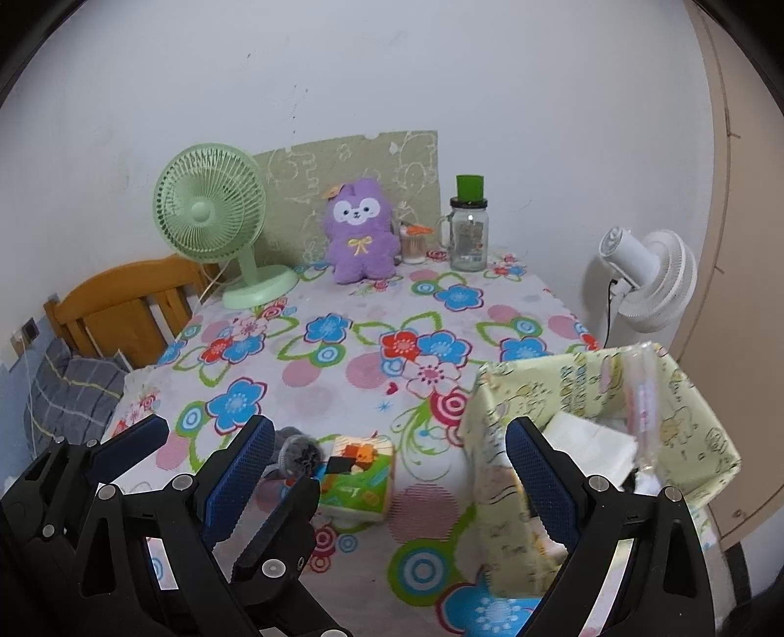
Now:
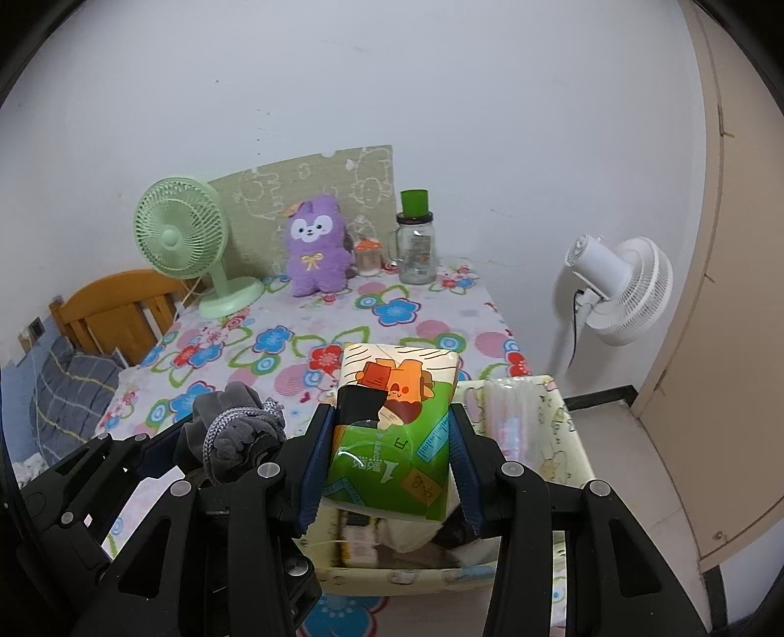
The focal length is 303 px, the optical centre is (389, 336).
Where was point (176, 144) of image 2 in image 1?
[197, 121]
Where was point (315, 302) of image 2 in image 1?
[365, 289]
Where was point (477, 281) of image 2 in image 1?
[526, 269]
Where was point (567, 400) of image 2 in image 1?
hidden
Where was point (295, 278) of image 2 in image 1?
[339, 263]
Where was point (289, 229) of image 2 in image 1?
[331, 211]
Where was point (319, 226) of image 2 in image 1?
[366, 208]
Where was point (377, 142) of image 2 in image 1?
[421, 128]
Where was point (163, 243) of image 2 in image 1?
[192, 218]
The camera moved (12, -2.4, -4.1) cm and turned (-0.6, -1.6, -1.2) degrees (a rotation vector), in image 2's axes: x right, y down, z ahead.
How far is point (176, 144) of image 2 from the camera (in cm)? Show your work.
Same point in image 1: (197, 121)
Lens distortion: too large to triangulate
Depth ≈ 49.7 cm
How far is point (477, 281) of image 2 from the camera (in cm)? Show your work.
Same point in image 1: (526, 269)
Lens distortion: too large to triangulate
Depth ≈ 59.5 cm
